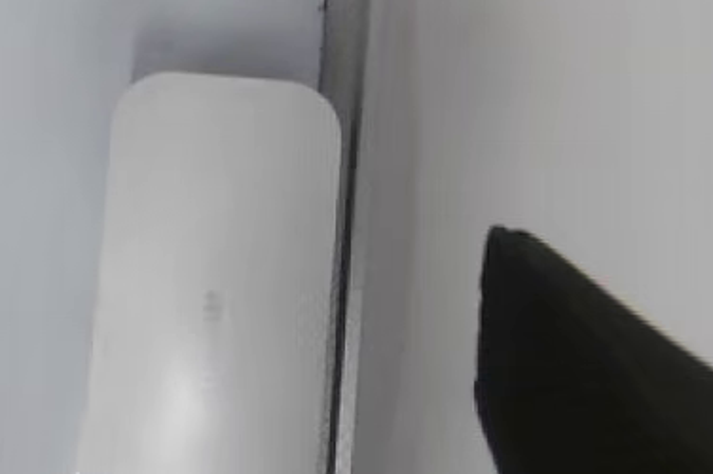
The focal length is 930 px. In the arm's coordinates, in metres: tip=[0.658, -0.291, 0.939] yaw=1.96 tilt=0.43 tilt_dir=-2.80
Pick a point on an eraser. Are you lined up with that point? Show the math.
Eraser: pixel (228, 245)
Where the gripper would land: (209, 195)
Gap right in the picture ≈ 0.005 m
Gap up in the picture ≈ -0.014 m
Picture right, in the arm's axes = (cos(yaw), sin(yaw)) = (cos(1.96), sin(1.96)) = (-0.379, 0.925)
Picture up, in the arm's axes = (-sin(yaw), cos(yaw)) = (-0.925, -0.379)
Move = gap right × picture right + gap up × picture up = 0.005 × (-0.379, 0.925) + (-0.014) × (-0.925, -0.379) = (0.011, 0.010) m
New position = tip + move = (0.658, -0.291) + (0.011, 0.010) = (0.669, -0.281) m
Length of the move = √(0.011² + 0.010²) = 0.015 m
Lined up (within 0.02 m)? 0.015 < 0.02, so yes
